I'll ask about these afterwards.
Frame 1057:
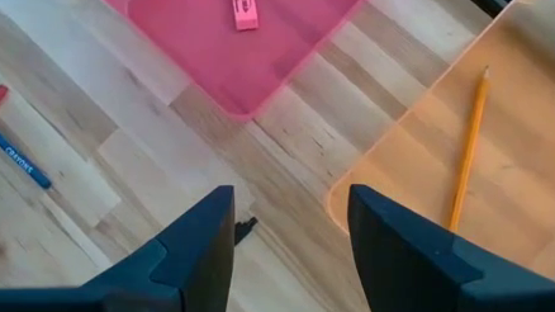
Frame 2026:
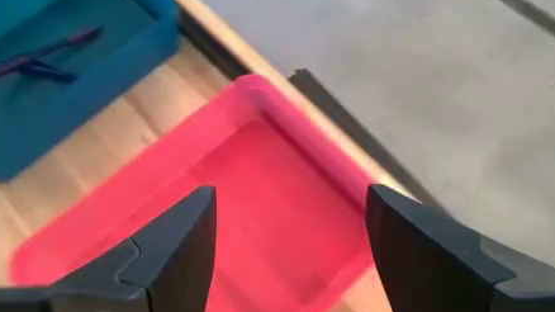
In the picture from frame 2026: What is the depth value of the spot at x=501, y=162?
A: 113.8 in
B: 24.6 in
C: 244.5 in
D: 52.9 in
D
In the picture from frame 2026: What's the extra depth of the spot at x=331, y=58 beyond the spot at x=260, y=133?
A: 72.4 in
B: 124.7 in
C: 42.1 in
C
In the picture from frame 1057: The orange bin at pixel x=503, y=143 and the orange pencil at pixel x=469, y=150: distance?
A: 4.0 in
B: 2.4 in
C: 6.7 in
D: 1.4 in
D
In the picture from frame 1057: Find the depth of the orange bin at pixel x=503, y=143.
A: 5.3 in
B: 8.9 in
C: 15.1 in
C
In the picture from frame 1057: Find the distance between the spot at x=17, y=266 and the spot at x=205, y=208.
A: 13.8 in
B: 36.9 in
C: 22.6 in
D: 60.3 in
A
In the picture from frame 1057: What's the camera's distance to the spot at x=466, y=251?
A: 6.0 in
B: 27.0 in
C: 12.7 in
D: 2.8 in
D
